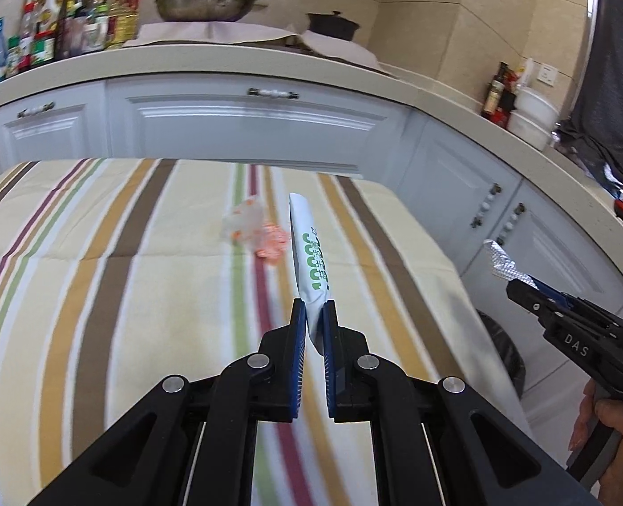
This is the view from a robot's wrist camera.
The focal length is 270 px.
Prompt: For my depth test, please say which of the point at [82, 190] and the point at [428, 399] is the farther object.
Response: the point at [82, 190]

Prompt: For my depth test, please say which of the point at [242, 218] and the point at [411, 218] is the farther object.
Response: the point at [411, 218]

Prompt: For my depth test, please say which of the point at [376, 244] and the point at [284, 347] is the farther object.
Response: the point at [376, 244]

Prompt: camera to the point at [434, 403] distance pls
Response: 6.5 centimetres

